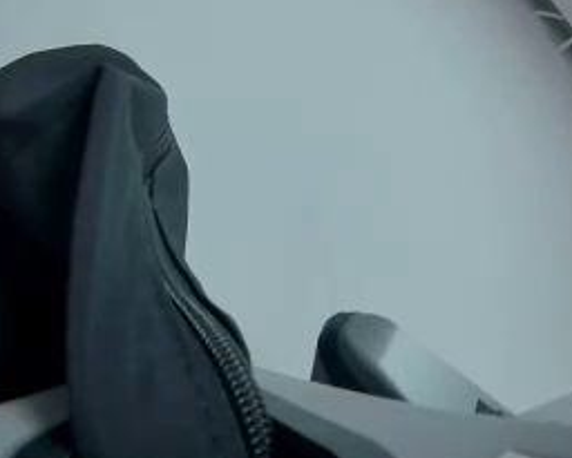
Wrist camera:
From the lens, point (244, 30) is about 94 cm away.
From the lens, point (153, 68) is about 84 cm away.
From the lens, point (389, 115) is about 108 cm away.
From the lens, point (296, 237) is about 95 cm away.
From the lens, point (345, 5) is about 106 cm away.
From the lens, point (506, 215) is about 121 cm away.
